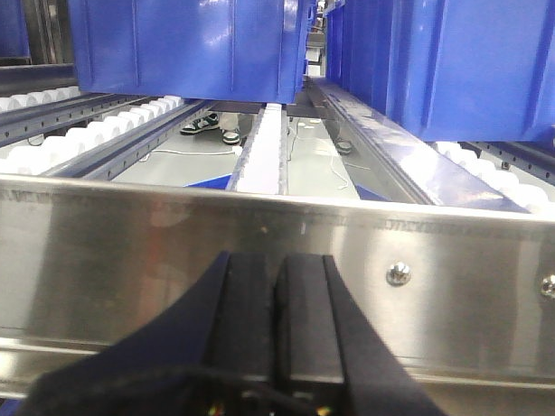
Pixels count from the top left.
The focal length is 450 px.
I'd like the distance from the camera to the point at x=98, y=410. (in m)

0.060

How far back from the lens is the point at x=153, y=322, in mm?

81

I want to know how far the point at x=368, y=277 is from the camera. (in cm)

17.7

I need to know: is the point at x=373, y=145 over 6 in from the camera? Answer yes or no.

yes

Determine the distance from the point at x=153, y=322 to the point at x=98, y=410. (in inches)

0.9

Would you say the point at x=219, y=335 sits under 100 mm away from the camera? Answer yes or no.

yes

